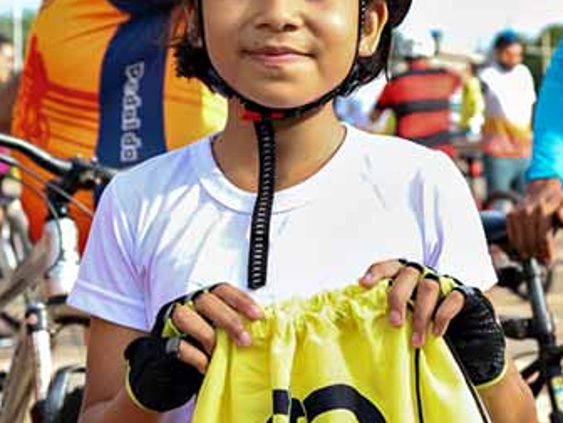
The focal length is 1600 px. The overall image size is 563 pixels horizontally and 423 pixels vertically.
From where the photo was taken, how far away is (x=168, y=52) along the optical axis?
3.50m

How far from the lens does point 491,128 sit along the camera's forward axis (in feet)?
42.2

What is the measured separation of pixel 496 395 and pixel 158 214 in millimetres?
464

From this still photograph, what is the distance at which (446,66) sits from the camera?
1276cm

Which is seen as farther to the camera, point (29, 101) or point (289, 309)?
point (29, 101)

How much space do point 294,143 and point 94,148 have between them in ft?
5.63

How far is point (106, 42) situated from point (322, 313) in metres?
2.01

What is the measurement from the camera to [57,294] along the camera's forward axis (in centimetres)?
344

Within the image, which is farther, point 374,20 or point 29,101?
point 29,101

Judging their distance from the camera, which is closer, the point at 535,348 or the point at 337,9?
the point at 337,9

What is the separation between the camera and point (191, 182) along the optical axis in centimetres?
195

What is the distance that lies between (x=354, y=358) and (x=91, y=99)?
207cm

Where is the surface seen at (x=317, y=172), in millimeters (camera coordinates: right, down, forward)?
(44, -47, 1924)

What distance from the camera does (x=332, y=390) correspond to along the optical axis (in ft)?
5.21

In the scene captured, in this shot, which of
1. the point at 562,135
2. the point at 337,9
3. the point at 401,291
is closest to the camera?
the point at 401,291

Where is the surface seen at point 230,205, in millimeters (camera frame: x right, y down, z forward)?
(-61, -7, 1912)

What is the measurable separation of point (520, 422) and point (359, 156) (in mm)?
376

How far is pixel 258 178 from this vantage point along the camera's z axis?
1899mm

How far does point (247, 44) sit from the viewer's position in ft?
6.01

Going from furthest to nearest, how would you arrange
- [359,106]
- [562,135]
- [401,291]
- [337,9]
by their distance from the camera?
[359,106], [562,135], [337,9], [401,291]

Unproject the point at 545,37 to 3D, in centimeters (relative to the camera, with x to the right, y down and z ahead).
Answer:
(1066, -701, 6417)

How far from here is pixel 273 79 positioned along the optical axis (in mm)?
1830

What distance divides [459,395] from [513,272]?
7.08ft
